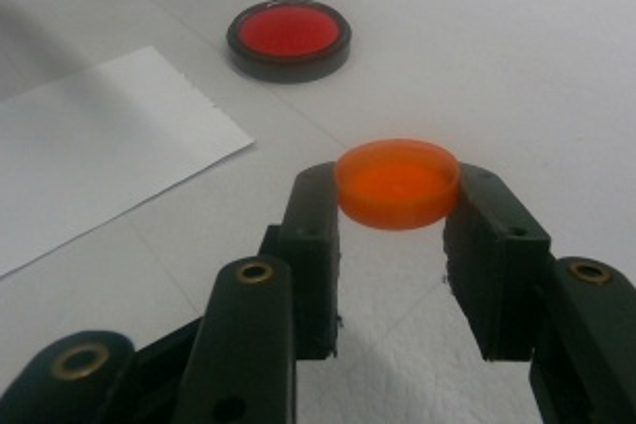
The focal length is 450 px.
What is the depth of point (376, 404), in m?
0.133
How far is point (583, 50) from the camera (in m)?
0.268
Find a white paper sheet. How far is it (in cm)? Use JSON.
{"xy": [42, 164], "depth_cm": 19.4}
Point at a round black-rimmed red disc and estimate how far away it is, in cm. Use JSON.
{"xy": [288, 36], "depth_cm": 24.7}
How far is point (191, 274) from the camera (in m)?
0.161
